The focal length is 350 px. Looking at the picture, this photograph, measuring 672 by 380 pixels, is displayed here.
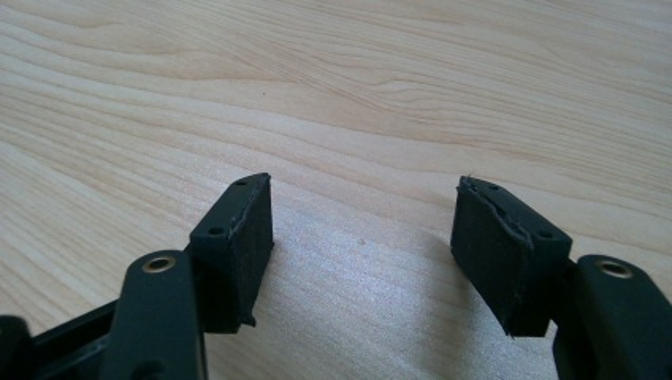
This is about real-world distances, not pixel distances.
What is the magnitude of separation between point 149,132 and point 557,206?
0.154 metres

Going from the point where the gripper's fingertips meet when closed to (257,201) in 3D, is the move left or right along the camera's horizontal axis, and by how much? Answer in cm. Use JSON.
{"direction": "left", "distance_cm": 2.7}

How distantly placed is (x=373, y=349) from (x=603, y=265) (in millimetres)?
56

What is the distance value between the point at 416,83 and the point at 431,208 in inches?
2.76

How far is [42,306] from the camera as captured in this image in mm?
93

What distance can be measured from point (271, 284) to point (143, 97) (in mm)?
104

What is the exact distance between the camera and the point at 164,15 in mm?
188

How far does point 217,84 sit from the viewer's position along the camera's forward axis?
0.503 feet

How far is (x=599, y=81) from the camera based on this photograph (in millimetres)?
167

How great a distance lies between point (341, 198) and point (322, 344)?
1.87 inches

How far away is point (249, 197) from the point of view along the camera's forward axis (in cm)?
7.8

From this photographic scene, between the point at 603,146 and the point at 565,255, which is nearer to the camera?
the point at 565,255

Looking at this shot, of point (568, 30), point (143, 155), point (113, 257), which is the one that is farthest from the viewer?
point (568, 30)

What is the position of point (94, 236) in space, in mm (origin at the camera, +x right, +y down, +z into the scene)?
(-75, 14, 106)

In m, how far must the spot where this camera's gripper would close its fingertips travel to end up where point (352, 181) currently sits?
0.017

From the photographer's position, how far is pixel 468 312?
0.098m

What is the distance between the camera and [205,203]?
115mm

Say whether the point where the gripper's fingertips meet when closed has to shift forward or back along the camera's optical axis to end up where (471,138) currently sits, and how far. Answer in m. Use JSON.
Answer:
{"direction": "forward", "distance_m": 0.027}

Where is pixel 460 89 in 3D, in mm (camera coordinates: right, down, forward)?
(58, -47, 158)

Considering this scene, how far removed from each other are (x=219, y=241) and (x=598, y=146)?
6.02 inches

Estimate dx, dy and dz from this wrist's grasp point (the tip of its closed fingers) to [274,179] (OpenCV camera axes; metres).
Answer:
(-0.030, -0.012, 0.010)

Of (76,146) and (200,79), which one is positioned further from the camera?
(200,79)

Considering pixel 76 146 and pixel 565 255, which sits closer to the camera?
pixel 565 255

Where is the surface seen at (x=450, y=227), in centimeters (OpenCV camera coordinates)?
(3.9, 1.2, 11.4)

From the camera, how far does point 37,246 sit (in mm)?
103

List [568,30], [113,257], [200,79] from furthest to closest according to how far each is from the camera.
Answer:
[568,30]
[200,79]
[113,257]

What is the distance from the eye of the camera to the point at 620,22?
8.02 inches
